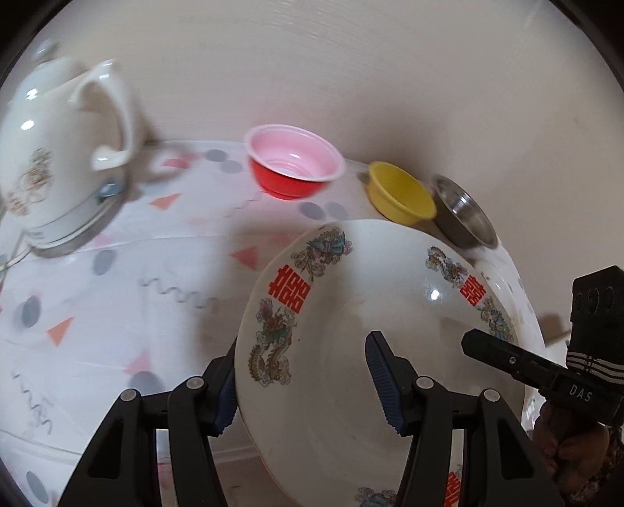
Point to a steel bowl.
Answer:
[464, 218]

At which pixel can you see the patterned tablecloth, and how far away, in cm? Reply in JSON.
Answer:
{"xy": [117, 293], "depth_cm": 13.8}

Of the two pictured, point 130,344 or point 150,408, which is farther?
point 130,344

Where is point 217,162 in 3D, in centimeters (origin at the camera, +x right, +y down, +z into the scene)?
(-10.7, -13.0, 24.6)

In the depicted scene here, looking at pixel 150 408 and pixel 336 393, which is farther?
pixel 336 393

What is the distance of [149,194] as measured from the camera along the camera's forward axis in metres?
0.19

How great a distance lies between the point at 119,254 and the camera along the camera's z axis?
0.15 m

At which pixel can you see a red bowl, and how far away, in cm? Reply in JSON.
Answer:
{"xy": [295, 167], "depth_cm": 27.9}

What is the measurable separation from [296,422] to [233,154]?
0.29 metres

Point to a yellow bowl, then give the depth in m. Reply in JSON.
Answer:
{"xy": [402, 192], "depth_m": 0.334}

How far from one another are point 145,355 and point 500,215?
3.651 ft

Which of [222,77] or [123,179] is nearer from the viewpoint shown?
[123,179]

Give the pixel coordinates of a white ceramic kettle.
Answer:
(59,155)

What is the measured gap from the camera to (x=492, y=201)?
25.42 inches

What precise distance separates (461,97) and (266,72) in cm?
34.5

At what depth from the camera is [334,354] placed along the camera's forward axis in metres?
0.12

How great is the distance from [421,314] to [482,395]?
0.325 ft

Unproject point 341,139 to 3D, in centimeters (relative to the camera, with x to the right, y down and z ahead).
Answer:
(4.8, -20.7, 32.8)

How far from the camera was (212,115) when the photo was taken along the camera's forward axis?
0.23 metres

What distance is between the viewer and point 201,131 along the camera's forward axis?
0.25 meters

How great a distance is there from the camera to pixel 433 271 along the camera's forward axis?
0.521 feet

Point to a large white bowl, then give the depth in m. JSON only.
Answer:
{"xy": [343, 320], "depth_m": 0.136}

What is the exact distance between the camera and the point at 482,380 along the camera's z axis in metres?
0.13
